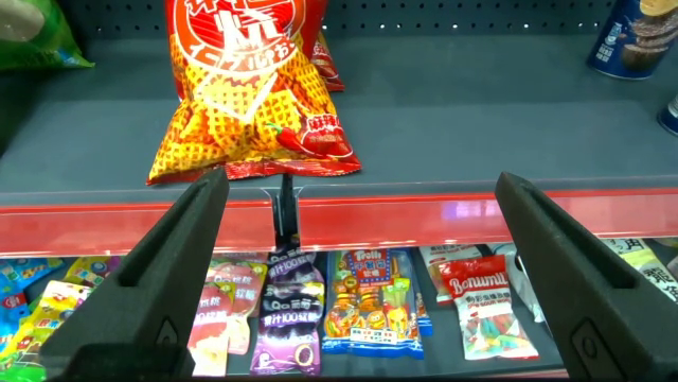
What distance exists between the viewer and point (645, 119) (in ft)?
1.044

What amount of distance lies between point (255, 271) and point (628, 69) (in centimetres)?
55.7

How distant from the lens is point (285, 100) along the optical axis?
0.753ft

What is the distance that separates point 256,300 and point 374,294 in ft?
0.621

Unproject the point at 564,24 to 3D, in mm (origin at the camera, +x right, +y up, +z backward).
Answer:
(289, 220, -438)

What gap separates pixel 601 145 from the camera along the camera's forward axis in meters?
0.293

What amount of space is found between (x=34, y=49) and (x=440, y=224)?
0.424 m

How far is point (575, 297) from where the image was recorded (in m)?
0.080

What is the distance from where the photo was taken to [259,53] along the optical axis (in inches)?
8.97

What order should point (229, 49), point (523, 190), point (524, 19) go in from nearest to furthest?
point (523, 190) < point (229, 49) < point (524, 19)

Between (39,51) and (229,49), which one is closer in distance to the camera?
(229,49)

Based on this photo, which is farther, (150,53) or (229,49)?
(150,53)

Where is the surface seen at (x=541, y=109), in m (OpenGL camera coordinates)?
(0.195, 0.083, -0.330)

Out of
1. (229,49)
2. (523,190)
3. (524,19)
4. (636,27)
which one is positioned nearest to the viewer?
(523,190)

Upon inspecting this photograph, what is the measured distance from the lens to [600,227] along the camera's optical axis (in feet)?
0.845

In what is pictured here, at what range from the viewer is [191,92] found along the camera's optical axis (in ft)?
0.736

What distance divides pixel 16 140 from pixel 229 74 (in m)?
0.222

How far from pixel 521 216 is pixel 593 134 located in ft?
0.888

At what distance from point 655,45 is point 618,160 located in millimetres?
153

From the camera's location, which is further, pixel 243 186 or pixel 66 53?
pixel 66 53

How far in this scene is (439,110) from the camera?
0.329m

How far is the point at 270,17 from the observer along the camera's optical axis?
9.15 inches

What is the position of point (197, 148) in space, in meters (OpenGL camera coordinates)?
(-0.095, 0.033, -0.232)
